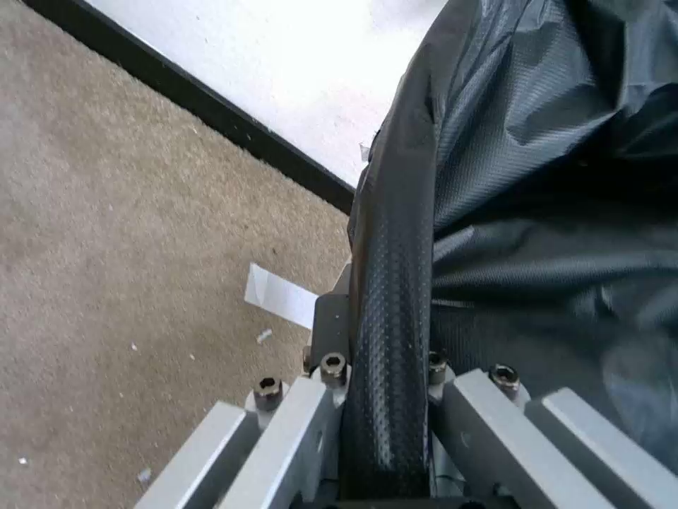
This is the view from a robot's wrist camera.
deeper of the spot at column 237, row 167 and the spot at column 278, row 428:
the spot at column 237, row 167
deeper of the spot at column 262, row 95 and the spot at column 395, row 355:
the spot at column 262, row 95
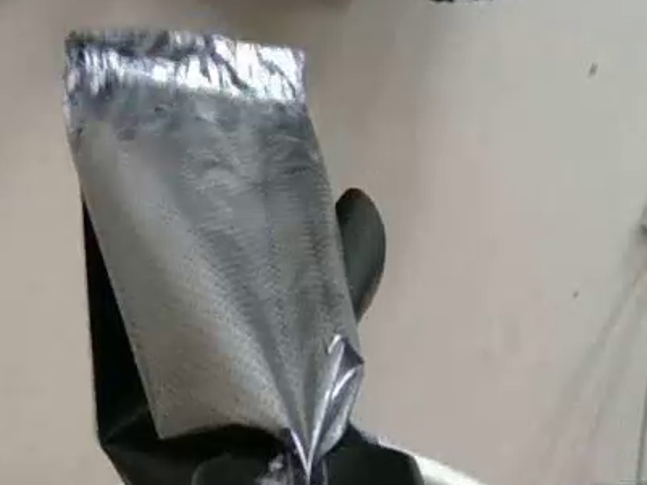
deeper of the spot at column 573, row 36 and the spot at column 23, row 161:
the spot at column 573, row 36
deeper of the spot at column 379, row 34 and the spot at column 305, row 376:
the spot at column 379, row 34
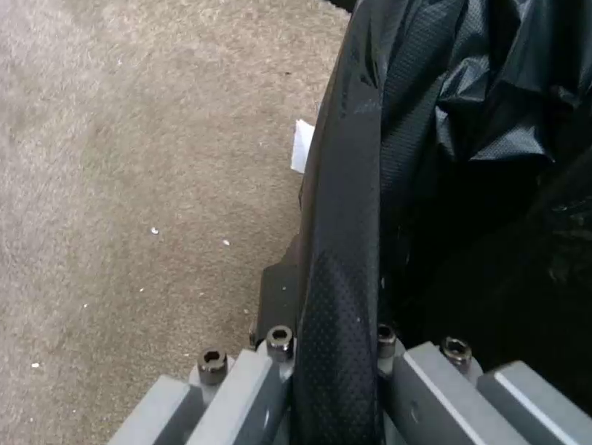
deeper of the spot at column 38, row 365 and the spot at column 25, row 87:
the spot at column 25, row 87
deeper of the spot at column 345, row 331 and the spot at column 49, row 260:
the spot at column 49, row 260
